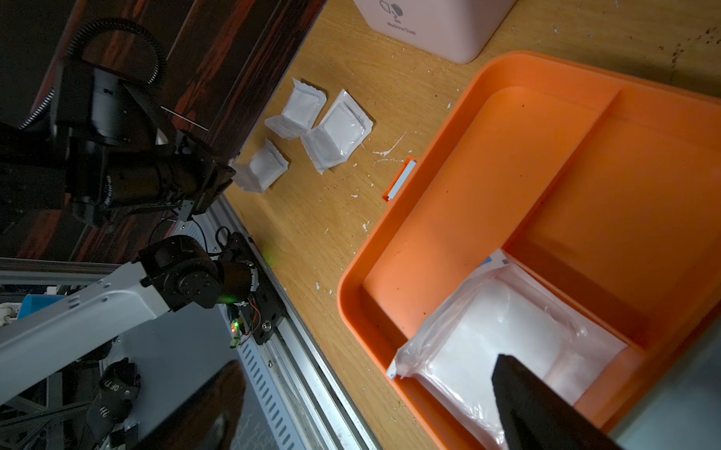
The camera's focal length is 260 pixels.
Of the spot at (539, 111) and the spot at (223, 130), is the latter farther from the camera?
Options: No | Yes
Yes

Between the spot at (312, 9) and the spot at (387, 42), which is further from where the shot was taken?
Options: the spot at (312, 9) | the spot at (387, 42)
the spot at (312, 9)

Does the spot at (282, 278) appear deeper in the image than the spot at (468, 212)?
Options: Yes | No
Yes

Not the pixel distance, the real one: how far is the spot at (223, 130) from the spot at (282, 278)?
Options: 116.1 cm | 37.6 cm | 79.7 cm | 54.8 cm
37.6 cm

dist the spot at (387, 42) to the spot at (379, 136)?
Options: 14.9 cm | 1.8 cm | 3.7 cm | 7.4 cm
14.9 cm

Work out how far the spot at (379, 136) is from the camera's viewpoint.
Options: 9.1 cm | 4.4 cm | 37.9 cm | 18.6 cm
37.9 cm

